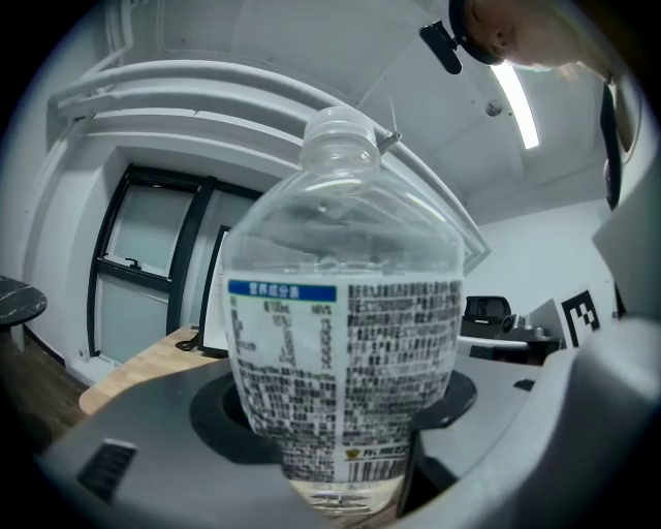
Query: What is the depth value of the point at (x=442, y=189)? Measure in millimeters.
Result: Approx. 1049mm.
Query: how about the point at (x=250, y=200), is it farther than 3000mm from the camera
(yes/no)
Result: No.
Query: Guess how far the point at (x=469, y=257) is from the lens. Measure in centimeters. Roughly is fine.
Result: Approx. 217cm.
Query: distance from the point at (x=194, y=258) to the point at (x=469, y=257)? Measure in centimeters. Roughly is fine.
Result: Approx. 359cm.
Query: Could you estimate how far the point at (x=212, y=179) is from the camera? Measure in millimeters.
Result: Approx. 960mm.
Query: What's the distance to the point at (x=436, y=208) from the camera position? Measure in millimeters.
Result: Approx. 1319mm.
